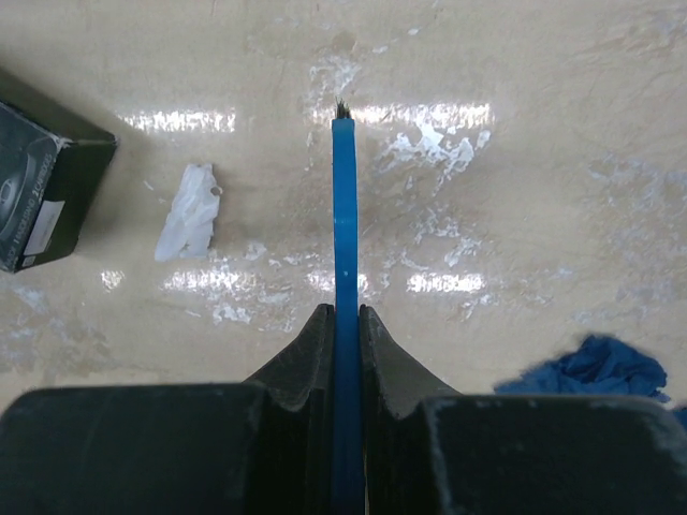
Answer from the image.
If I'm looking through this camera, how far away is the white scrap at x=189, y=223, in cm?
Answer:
28.5
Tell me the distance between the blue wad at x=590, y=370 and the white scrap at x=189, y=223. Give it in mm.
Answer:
298
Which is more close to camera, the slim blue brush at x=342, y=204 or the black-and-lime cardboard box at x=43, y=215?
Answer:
slim blue brush
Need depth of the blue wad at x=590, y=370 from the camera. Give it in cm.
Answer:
29.7
